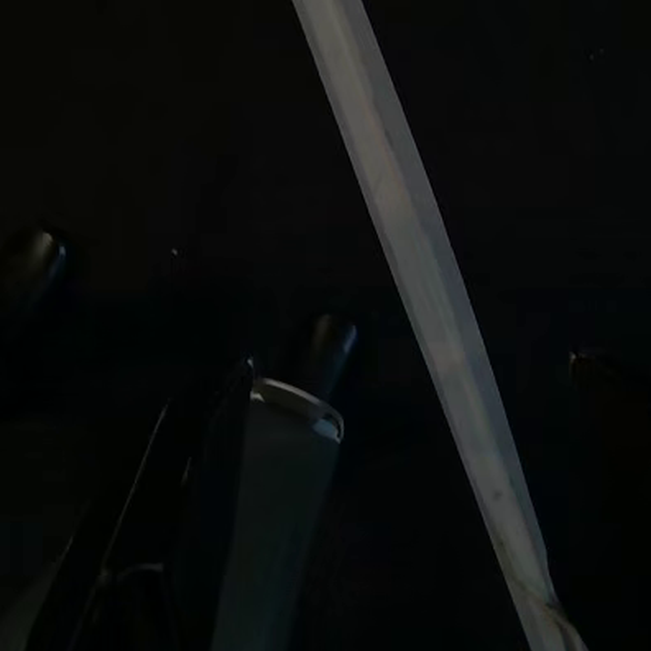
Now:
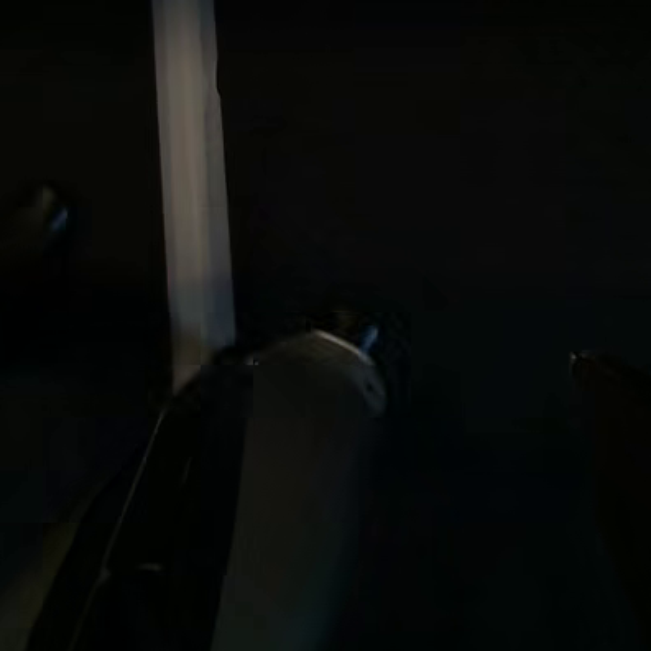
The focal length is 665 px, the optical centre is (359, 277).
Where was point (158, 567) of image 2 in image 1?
on the gripper
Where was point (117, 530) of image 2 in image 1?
on the gripper
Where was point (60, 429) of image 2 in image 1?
[272, 236]
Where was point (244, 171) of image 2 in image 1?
out of view
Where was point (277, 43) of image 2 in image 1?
out of view
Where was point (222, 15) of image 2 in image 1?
out of view
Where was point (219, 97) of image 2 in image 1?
out of view
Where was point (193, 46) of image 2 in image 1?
out of view
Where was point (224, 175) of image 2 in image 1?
out of view
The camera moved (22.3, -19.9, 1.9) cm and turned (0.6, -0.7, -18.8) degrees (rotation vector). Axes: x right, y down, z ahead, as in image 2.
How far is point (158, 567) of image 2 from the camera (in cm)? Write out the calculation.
In image 1: it moves with the camera, so can't triangulate
Depth ≈ 6.4 cm
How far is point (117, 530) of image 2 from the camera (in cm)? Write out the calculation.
In image 1: it moves with the camera, so can't triangulate
Depth ≈ 6.9 cm
